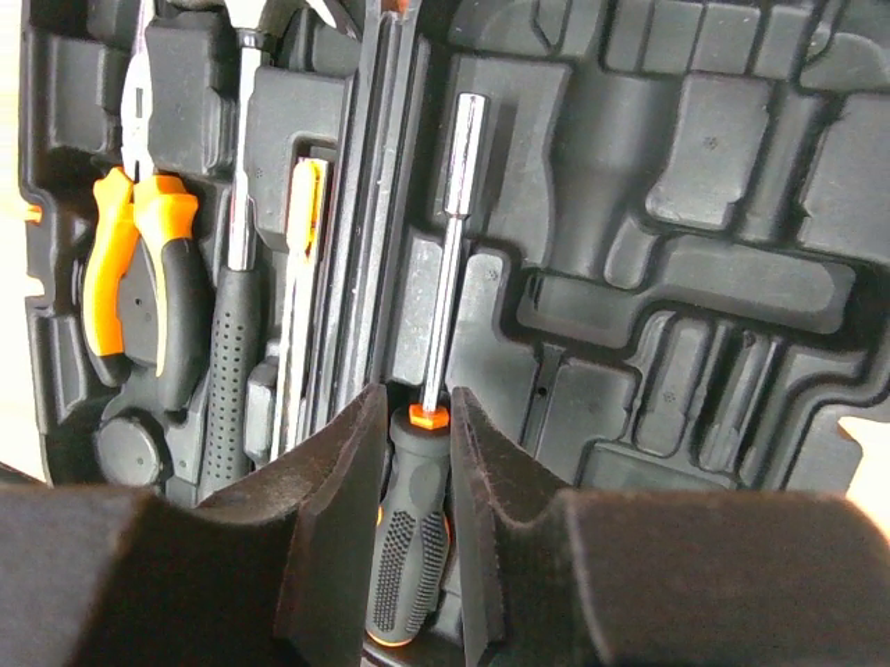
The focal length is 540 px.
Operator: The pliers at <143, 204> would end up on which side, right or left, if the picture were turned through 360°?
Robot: left
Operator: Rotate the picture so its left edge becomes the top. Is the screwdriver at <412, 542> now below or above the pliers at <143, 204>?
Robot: below
